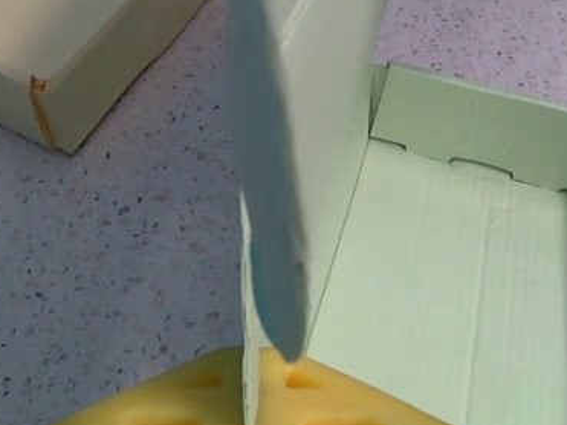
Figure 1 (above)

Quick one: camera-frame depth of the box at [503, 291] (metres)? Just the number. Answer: 0.229
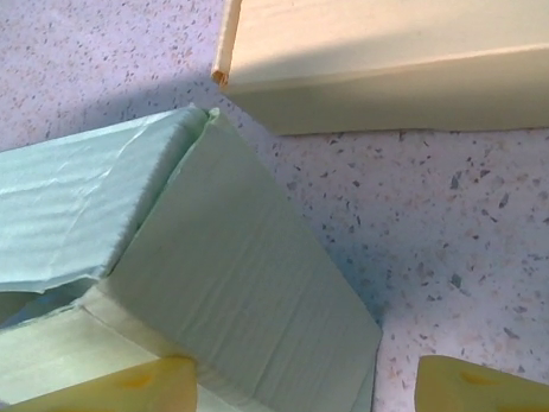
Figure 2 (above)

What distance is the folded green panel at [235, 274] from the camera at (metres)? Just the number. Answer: 0.095
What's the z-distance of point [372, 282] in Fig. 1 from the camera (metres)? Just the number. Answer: 0.226
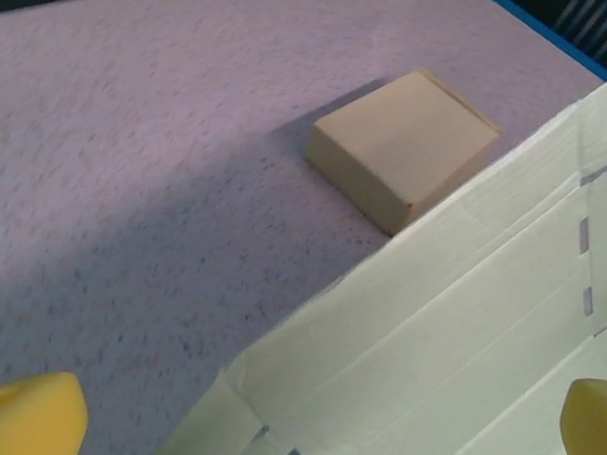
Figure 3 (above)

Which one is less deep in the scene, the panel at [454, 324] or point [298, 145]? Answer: panel at [454, 324]
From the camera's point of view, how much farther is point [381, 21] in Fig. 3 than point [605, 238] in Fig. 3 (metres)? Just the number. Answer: 0.381
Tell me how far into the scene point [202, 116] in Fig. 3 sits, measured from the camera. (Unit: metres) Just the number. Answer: 0.422
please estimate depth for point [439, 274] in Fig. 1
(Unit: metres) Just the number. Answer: 0.230
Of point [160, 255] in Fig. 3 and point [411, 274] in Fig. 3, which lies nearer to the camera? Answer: point [411, 274] in Fig. 3
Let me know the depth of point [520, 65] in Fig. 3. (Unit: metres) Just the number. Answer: 0.608
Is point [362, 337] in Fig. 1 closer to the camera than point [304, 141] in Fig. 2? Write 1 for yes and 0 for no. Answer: 0
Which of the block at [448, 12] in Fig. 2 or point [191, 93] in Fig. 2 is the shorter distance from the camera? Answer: block at [448, 12] in Fig. 2
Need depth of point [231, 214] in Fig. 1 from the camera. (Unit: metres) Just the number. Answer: 0.237
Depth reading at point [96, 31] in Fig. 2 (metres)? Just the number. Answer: 0.288
